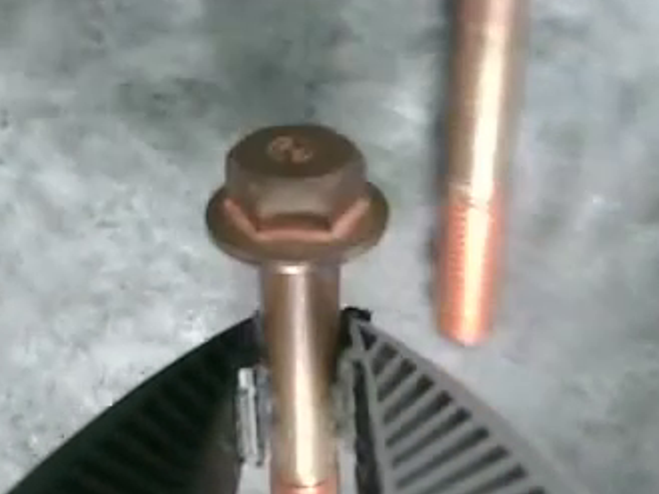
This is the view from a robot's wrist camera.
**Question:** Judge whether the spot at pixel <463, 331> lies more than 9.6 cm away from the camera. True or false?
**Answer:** True

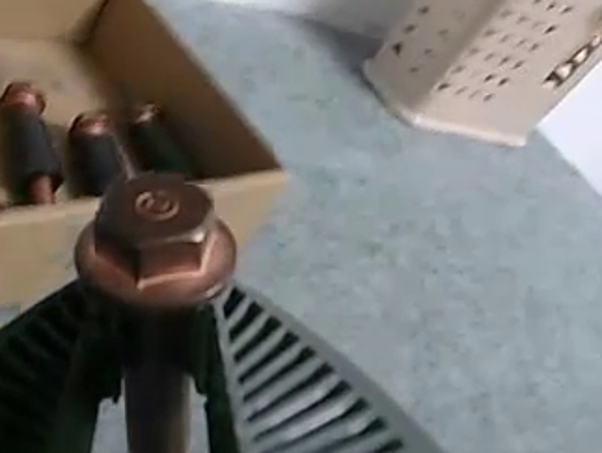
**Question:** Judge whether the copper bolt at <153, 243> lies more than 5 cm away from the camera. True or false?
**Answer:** True

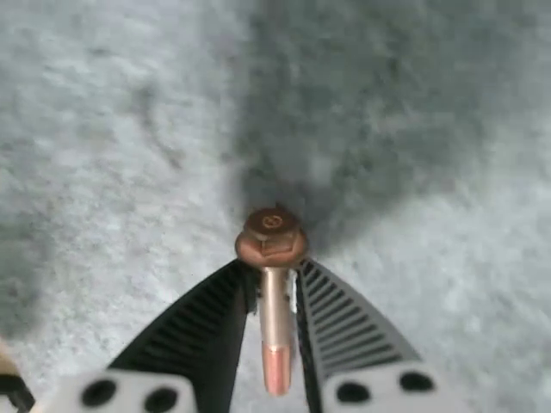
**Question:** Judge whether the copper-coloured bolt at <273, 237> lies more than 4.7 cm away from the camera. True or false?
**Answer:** True

